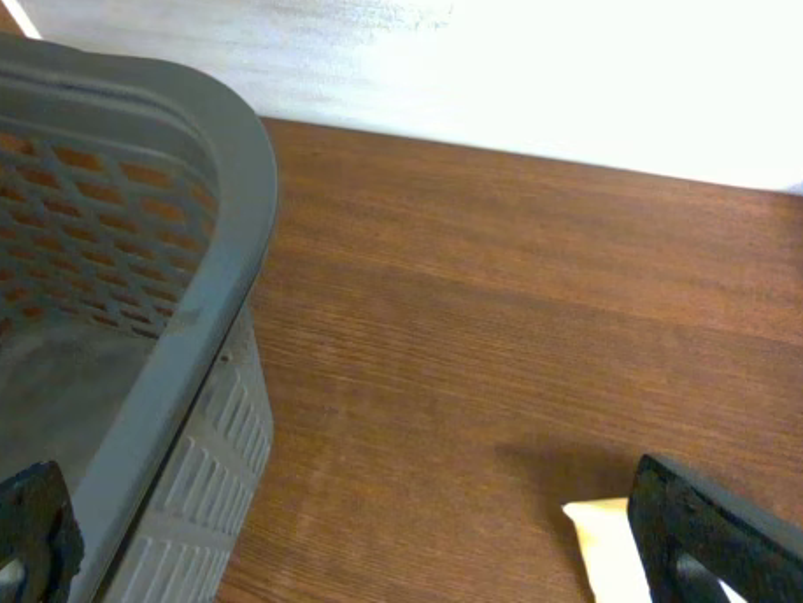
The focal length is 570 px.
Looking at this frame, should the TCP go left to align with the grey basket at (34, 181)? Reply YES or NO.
YES
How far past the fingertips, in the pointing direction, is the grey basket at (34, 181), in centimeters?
22.6 centimeters
